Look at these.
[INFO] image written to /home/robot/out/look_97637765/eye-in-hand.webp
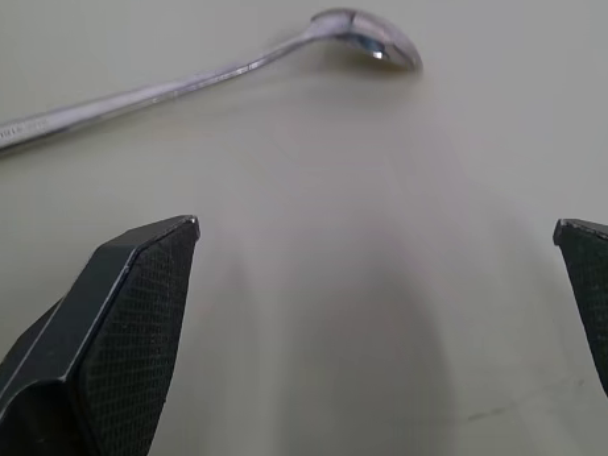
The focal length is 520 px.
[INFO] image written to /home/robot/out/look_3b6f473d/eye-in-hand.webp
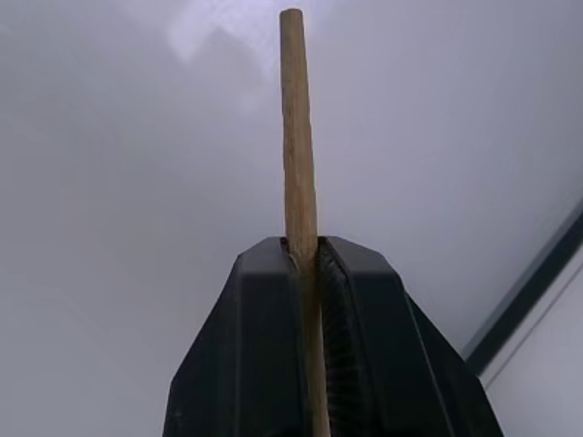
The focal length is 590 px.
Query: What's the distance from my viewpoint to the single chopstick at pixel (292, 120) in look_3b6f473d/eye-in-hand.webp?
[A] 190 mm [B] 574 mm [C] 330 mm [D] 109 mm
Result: D
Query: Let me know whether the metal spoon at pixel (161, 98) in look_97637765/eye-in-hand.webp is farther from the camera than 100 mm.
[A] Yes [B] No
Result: A
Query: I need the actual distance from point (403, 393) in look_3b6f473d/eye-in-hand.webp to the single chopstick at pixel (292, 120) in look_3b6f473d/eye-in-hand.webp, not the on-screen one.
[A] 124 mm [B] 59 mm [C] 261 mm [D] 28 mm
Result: B
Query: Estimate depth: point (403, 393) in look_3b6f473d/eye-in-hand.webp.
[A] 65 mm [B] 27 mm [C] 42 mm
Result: A
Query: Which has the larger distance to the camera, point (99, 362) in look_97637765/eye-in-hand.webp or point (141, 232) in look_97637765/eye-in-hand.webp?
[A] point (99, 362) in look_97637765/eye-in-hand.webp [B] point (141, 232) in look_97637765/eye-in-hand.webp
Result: B
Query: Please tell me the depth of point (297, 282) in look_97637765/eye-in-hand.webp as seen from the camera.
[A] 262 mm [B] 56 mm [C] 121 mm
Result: C
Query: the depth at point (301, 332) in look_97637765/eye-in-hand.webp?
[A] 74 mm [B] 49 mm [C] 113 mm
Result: C
